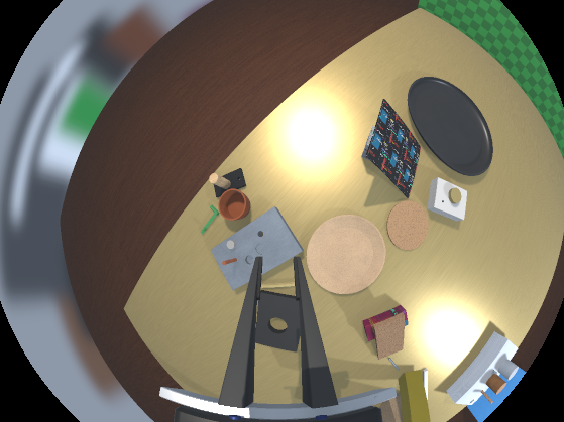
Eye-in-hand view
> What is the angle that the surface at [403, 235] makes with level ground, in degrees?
0
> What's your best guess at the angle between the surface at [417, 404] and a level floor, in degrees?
68
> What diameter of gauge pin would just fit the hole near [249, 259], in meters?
0.017
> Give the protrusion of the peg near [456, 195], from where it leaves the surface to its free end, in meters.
0.009
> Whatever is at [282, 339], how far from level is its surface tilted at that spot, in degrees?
0
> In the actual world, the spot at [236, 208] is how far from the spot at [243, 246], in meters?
0.078
